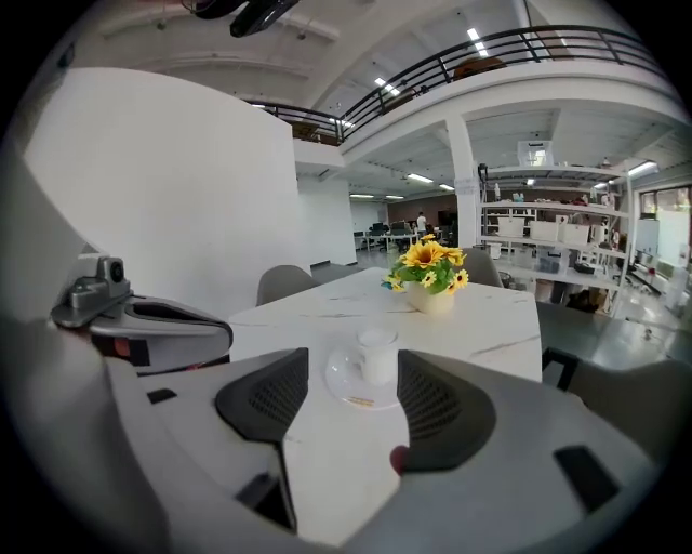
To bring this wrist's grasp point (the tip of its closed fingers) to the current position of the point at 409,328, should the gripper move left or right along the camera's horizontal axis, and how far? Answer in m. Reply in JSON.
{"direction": "right", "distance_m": 0.134}

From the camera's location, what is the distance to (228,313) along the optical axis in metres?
0.97

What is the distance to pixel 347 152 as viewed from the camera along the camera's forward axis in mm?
3053

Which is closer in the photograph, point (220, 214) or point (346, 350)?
point (346, 350)

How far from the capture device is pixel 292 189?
1319mm

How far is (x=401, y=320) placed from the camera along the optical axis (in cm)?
36.8

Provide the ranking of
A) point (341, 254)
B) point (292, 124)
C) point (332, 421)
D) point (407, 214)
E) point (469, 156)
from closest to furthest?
point (332, 421) → point (469, 156) → point (292, 124) → point (341, 254) → point (407, 214)

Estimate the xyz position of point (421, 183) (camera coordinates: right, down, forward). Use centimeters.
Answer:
(240.3, -309.5, 494.2)

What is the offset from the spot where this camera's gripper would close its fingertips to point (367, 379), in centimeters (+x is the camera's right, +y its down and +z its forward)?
(3.1, 10.3, 11.1)

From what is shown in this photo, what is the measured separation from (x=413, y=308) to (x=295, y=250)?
3.946 ft

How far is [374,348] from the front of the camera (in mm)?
180

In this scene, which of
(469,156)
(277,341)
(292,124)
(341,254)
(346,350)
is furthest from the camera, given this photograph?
(341,254)

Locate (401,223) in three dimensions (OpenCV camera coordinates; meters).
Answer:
(1.911, -1.897, 5.868)

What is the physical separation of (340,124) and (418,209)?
13.474ft

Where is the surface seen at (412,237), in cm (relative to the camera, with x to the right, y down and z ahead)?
(232.6, -137.3, 589.1)

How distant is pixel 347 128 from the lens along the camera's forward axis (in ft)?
10.19

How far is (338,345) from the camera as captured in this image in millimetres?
310

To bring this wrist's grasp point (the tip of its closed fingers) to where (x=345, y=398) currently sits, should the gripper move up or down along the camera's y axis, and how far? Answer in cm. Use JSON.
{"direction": "down", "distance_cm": 12.2}

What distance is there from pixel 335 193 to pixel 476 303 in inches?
198.01

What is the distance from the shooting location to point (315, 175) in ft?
13.94

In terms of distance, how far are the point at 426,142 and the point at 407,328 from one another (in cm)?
379.5

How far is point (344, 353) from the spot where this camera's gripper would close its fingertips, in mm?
203

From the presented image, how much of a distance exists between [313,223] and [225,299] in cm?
386.9

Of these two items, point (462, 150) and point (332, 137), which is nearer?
point (462, 150)

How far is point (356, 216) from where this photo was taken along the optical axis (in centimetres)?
567.1

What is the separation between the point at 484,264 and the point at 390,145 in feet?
9.07
